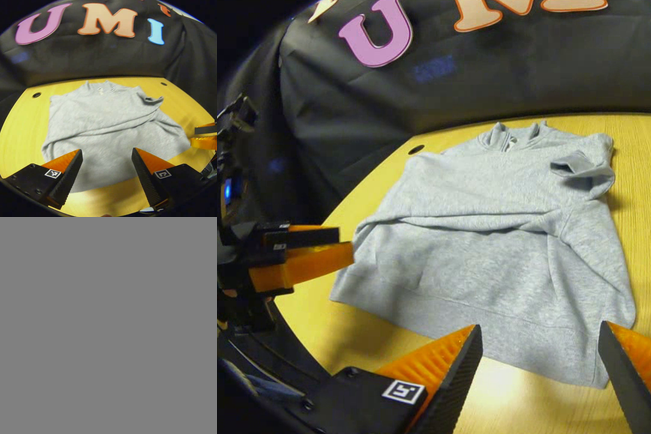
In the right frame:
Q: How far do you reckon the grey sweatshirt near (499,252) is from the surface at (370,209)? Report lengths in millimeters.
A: Estimated: 342 mm.
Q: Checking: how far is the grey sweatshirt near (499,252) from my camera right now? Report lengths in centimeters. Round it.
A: I'd say 26 cm.
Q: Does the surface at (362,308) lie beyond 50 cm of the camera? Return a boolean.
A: false
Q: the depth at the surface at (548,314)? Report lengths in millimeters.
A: It's roughly 183 mm from the lens.
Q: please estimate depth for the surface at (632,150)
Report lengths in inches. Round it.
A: Roughly 11 in from the viewpoint.
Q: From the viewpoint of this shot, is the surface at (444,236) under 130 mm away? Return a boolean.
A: false
